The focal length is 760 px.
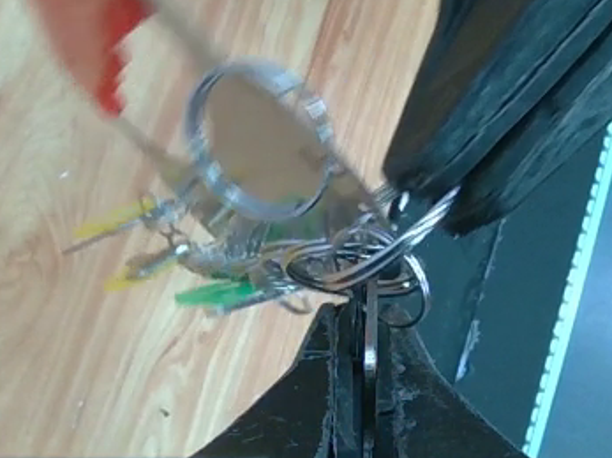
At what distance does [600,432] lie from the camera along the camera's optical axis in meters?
0.449

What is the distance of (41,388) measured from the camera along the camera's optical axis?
35.8cm

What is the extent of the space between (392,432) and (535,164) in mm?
36

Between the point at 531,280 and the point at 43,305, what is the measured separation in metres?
0.263

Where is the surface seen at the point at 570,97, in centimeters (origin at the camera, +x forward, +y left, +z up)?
(8.7, -3.1, 1.5)

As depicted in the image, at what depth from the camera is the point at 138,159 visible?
14.80 inches

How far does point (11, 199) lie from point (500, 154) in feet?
1.013

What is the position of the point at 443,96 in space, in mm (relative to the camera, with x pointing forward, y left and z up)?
(94, -17, 17)

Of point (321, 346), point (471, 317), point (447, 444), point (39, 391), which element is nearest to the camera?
point (447, 444)

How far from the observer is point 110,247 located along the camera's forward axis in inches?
14.57

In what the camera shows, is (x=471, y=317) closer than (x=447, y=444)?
No

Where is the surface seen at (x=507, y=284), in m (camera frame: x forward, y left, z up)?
(0.431, -0.116, -0.032)

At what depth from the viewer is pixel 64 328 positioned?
362 millimetres

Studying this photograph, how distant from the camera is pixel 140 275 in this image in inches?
14.48

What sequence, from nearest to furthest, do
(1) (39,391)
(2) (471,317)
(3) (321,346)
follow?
1. (3) (321,346)
2. (1) (39,391)
3. (2) (471,317)

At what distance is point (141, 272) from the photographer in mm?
367

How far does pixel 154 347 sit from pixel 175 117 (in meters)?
0.113

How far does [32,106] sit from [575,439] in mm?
349

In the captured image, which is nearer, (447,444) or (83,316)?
(447,444)

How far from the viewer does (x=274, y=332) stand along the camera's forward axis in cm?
39.3

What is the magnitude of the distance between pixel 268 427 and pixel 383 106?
1.136ft

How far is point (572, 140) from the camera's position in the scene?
0.294 feet

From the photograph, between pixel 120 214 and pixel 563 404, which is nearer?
pixel 120 214
